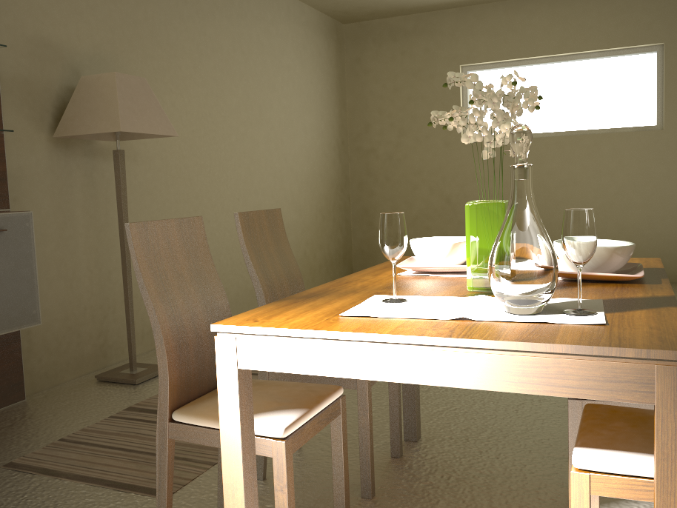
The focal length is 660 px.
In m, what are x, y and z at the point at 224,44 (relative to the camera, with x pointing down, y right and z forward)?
(-1.73, -0.95, 5.41)

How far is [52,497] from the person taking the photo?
2440 millimetres

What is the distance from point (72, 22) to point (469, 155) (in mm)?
4514

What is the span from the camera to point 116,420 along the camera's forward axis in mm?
3230

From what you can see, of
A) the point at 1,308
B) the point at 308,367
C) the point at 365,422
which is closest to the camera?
the point at 308,367

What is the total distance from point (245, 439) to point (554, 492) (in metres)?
1.29

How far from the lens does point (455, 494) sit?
2328mm

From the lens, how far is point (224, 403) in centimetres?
155

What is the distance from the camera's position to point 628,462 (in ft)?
4.73

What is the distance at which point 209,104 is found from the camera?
17.2 feet

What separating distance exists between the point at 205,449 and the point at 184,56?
3.20 m

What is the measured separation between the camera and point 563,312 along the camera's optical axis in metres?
1.48

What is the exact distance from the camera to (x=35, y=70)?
3.71 meters

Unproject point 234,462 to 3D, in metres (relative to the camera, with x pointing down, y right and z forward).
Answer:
(0.49, -0.24, 1.55)

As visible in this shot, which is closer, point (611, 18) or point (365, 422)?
point (365, 422)

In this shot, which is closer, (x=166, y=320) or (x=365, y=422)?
(x=166, y=320)

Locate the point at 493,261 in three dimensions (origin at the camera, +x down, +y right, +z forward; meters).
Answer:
(0.02, 0.35, 1.47)

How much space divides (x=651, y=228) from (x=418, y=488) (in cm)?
522

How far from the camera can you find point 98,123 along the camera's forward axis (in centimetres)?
362

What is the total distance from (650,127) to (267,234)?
5.40m

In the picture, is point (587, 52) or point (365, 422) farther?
point (587, 52)

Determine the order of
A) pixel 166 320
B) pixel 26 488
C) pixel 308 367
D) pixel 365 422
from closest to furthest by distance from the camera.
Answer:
pixel 308 367, pixel 166 320, pixel 365 422, pixel 26 488

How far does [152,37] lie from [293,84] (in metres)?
2.13
